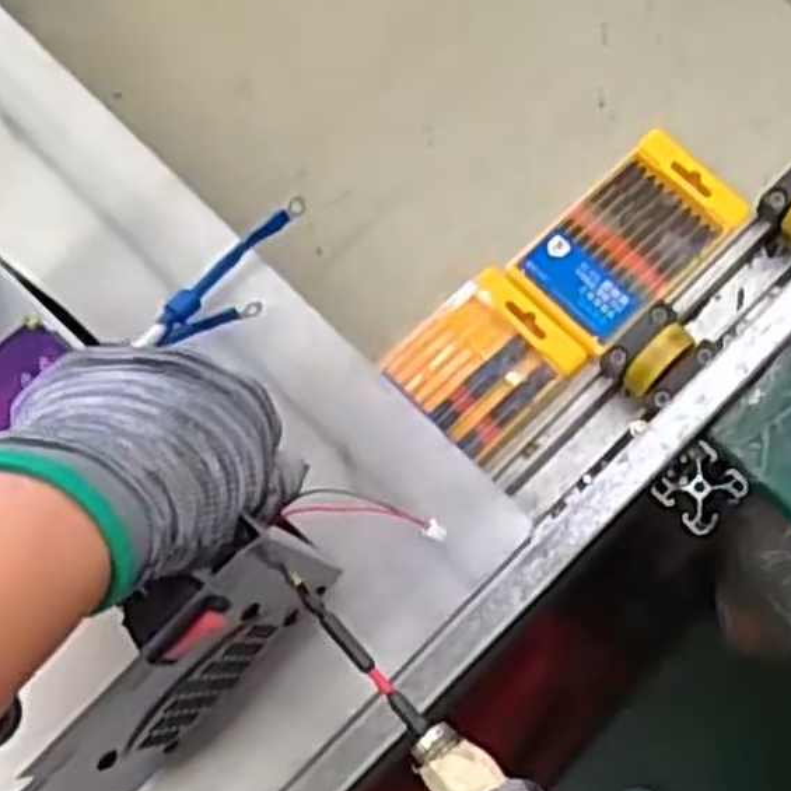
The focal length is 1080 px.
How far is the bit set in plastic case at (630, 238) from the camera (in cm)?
68.5
